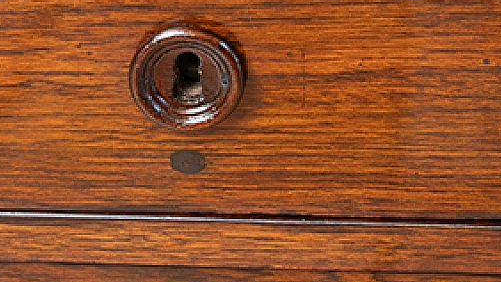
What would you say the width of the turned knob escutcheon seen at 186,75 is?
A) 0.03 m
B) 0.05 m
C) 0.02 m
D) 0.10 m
B) 0.05 m
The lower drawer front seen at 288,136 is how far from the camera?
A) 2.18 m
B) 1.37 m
B) 1.37 m
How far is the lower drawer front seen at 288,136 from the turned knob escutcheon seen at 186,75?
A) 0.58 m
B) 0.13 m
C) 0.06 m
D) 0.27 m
C) 0.06 m
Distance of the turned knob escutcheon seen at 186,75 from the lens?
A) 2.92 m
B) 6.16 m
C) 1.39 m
C) 1.39 m
